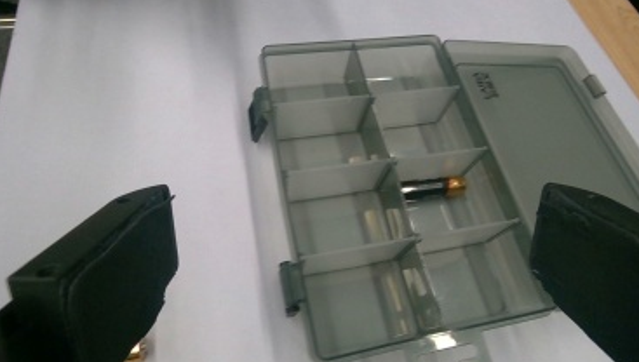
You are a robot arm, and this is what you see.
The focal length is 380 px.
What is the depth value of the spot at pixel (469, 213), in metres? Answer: 0.258
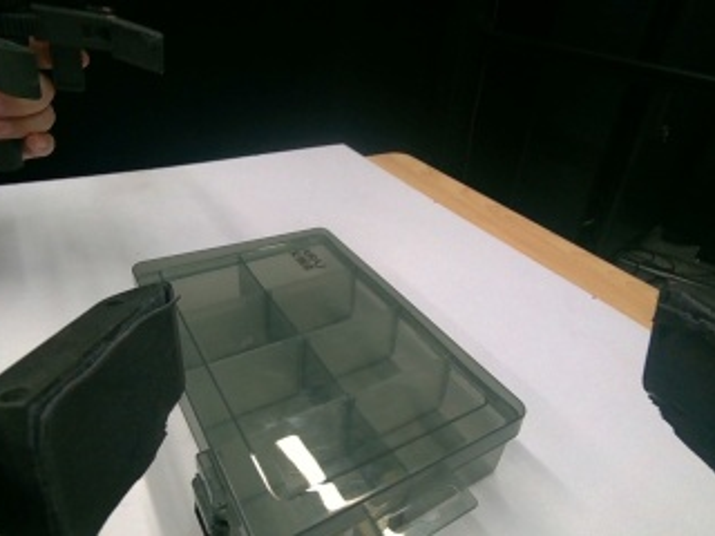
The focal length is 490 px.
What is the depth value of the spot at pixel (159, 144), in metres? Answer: 0.789
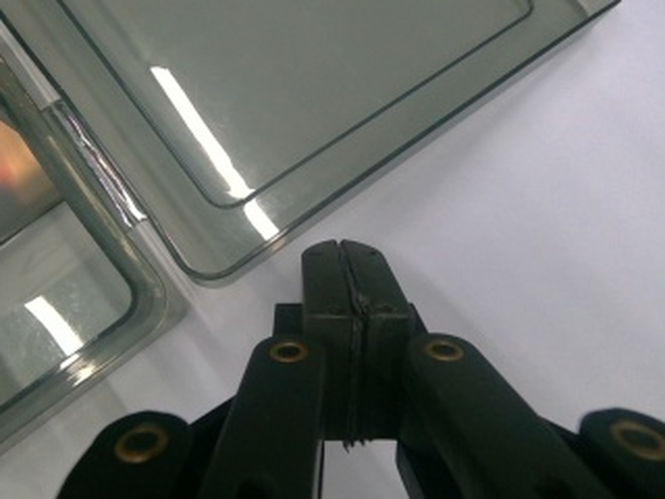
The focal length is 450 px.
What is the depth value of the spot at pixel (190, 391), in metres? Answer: 0.113
